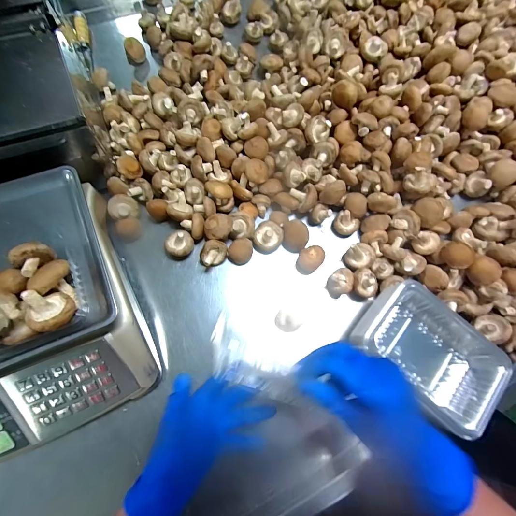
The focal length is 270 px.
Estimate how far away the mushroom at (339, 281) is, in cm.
46.4
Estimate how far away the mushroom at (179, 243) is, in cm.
46.4
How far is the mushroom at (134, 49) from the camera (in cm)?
64.2
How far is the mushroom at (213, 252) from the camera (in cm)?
46.0
